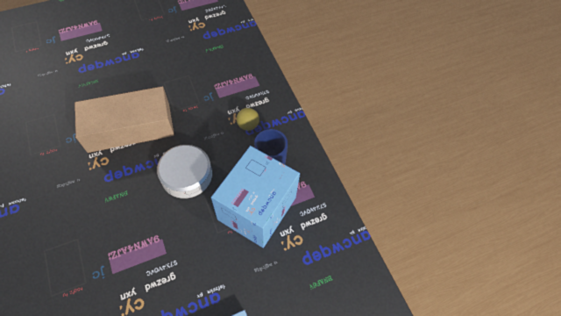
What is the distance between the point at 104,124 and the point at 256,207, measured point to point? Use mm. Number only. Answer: 303
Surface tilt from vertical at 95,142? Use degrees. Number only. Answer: 0
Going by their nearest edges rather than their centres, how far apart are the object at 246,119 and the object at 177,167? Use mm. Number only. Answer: 81
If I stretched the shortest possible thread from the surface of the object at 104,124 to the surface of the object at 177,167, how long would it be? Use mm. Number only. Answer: 42
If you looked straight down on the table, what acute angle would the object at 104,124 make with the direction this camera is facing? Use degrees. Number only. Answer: 72
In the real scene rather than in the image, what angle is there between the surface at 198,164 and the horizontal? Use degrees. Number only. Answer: 0
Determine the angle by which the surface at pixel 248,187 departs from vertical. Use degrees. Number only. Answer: 90
